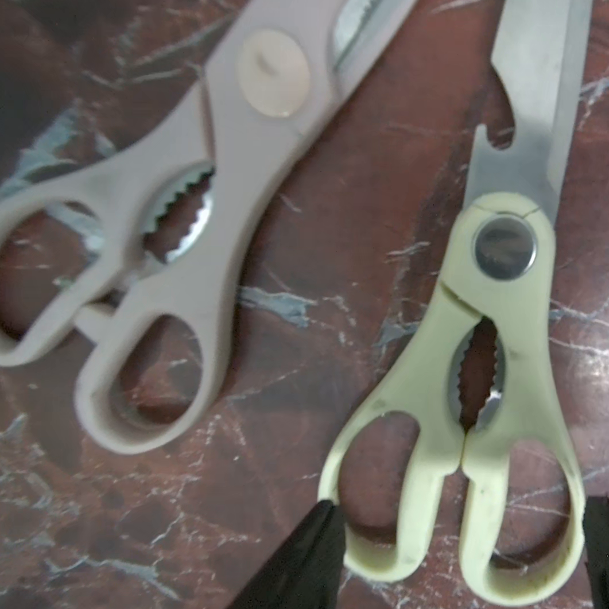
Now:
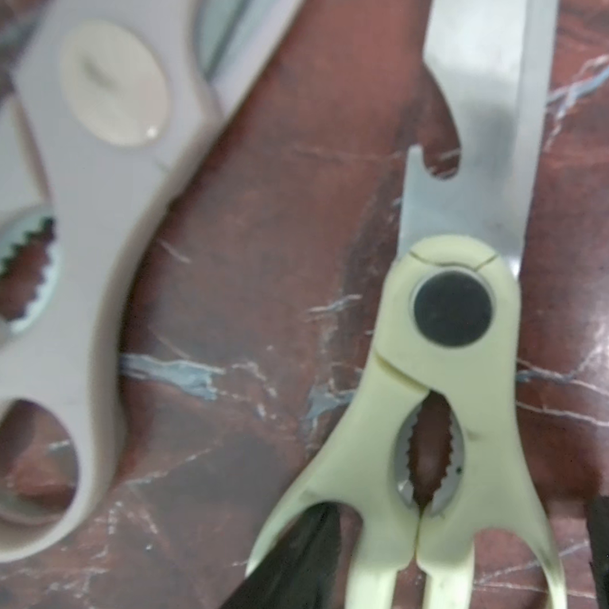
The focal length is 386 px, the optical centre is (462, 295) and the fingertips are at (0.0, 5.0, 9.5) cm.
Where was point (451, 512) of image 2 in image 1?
[494, 423]
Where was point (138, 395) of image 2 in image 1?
[246, 322]
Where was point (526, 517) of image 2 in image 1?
[554, 430]
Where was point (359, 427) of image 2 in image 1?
[424, 347]
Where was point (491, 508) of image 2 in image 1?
[527, 421]
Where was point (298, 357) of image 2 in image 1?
[376, 293]
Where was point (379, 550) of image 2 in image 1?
[432, 452]
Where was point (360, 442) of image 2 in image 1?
[424, 360]
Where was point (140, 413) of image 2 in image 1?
[246, 337]
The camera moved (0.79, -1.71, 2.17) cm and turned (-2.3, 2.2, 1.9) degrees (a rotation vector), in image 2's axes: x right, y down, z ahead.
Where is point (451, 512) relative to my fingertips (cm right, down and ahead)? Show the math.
Same point in image 1: (494, 423)
Lens distortion: small
With the camera's turn undone = (494, 423) rotated by (2.3, -2.2, -1.9) degrees = (483, 405)
Shift in y = 405 − 512 = -107 px
Pixels from centre = 405 − 295 = 110 px
Depth = (focal length × move down − pixels from centre × move ahead) / shift = (386 × (-1.71) − 110 × 2.17) / (-107) = (-660.06 − 238.7) / (-107) = -898.76 / (-107) = 8.4 cm
Right of the camera ≈ -0.2 cm
Down from the camera ≈ 4.4 cm
From the fingertips = (right, down, depth) − fingertips = (-0.2, 4.4, 8.4) − (0.0, 5.0, 9.5) = (-0.2, -0.6, -1.1) cm
Between the fingers? maybe
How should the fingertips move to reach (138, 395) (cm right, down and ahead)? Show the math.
Same point in image 1: (246, 322)
Lens distortion: small
With the camera's turn undone = (246, 322) rotated by (2.3, -2.2, -1.9) degrees = (227, 314)
Shift in x = 227 − 138 = 89 px
Pixels from centre = 227 − 462 = -235 px
Depth = (focal length × move right − pixels from centre × move ahead) / shift = (386 × 0.79 − (-235) × 2.17) / 89 = (304.94 − (-509.95)) / 89 = 814.89 / 89 = 9.2 cm
Right of the camera ≈ -7.7 cm
Down from the camera ≈ 2.2 cm
From the fingertips = (right, down, depth) − fingertips = (-7.7, 2.2, 9.2) − (0.0, 5.0, 9.5) = (-7.7, -2.8, -0.3) cm
Between the fingers? no
